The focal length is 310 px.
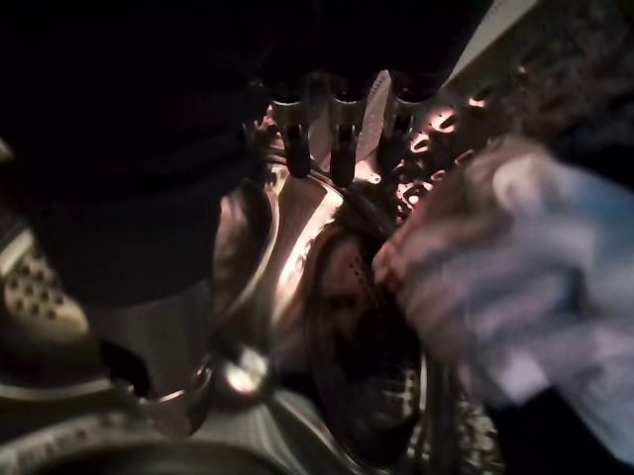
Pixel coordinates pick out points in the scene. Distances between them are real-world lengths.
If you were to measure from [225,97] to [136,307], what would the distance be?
0.044m

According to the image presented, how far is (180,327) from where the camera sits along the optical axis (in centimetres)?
7.2

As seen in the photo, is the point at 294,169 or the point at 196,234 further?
the point at 294,169

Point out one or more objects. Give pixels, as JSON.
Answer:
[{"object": "pale cloth", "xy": [514, 267]}]

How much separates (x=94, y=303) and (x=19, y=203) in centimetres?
2.2

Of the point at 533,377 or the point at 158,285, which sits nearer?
the point at 158,285

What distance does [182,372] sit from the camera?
0.264 feet

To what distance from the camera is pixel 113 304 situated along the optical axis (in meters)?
0.063

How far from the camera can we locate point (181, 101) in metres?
0.047

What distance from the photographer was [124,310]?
64 mm

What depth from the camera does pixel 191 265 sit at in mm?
64

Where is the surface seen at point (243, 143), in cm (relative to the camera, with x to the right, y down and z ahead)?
(-1.1, -2.1, 6.1)

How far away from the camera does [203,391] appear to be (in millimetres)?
89

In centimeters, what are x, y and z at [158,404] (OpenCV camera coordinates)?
(-3.9, 4.2, 8.6)

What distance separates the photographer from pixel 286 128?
0.463 ft

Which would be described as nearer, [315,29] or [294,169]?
[315,29]

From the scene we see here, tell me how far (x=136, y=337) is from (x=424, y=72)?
3.89 inches

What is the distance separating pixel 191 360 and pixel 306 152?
114 millimetres
